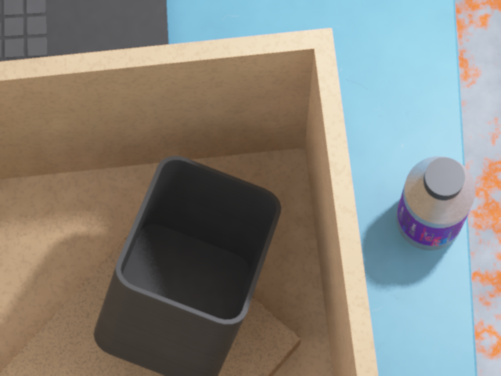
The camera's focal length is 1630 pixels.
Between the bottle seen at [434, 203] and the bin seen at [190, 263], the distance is 0.2 m.
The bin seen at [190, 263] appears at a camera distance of 1.3 m.
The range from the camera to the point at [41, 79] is 1.1 m.
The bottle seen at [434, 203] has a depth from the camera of 1.2 m.
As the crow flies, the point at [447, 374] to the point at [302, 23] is 0.3 m.
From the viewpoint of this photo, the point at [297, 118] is 1.3 m away.
